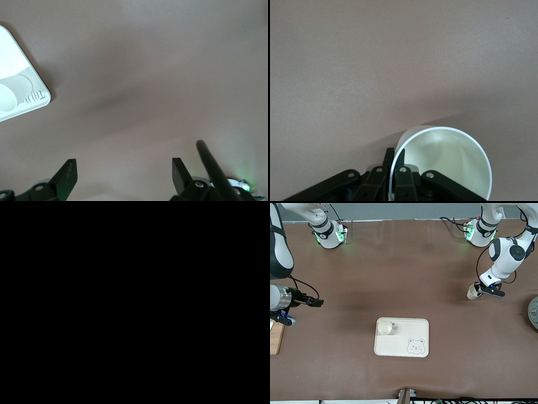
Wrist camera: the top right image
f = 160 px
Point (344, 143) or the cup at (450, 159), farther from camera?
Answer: point (344, 143)
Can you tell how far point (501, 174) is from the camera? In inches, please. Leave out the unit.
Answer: 9.0
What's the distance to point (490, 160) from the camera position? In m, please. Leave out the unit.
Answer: 0.228
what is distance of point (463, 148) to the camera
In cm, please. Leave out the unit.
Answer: 16.7
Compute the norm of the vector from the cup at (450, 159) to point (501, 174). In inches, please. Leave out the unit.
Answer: 4.1
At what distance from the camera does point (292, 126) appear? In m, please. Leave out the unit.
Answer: 0.214
